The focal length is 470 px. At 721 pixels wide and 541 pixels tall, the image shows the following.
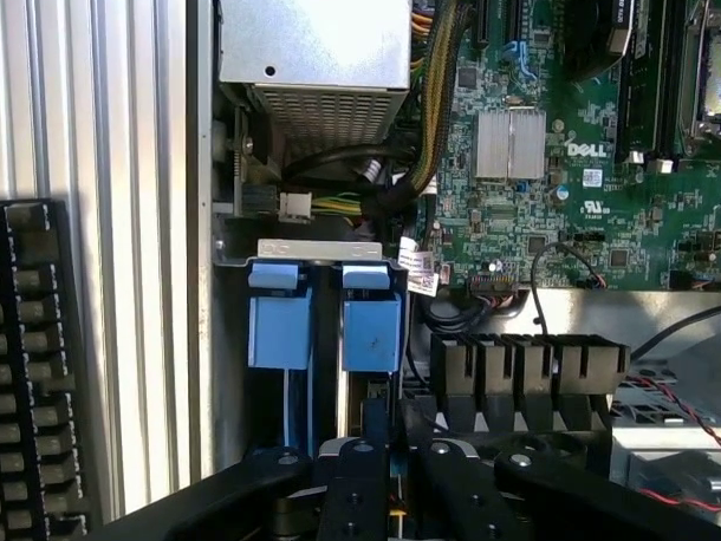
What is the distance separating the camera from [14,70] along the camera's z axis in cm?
30.4

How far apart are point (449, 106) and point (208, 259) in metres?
0.142

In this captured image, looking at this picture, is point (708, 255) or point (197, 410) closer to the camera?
point (197, 410)

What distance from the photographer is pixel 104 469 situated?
33.1cm

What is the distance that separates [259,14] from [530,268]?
235mm

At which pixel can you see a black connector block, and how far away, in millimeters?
[530,366], 241 millimeters

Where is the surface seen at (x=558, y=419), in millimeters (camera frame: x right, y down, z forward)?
(103, 78, 241)

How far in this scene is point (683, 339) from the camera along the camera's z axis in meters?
0.327

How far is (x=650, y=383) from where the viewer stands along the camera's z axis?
29.9 cm

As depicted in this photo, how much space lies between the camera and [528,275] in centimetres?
31.4

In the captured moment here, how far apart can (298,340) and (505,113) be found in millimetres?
213

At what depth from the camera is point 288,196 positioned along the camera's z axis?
21.5 cm

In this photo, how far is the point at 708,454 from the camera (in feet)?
0.642

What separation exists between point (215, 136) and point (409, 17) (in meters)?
0.076

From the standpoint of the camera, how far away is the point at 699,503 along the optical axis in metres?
0.187

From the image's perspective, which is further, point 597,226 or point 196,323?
point 597,226

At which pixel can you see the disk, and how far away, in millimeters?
(370, 324), 170 millimeters

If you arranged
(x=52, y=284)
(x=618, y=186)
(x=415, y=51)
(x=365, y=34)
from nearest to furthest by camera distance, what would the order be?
(x=365, y=34)
(x=415, y=51)
(x=52, y=284)
(x=618, y=186)

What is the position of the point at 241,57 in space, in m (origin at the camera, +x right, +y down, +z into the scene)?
(-0.039, -0.069, 0.150)
